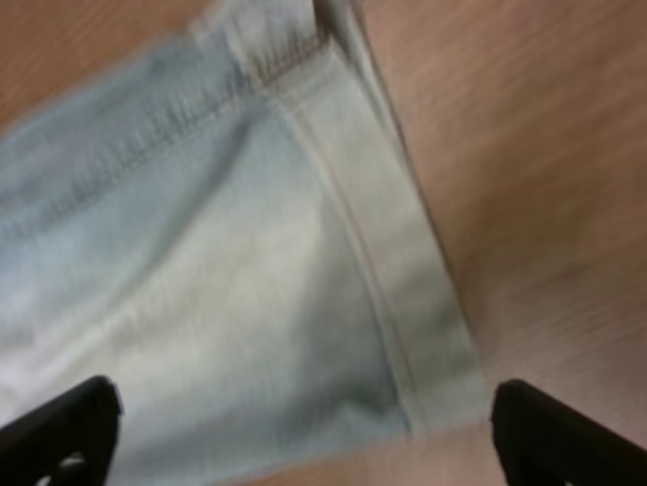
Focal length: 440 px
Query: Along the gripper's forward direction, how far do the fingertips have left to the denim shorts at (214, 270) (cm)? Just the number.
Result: 12.7
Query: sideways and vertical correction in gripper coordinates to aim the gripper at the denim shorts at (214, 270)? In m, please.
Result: left by 0.047 / down by 0.037
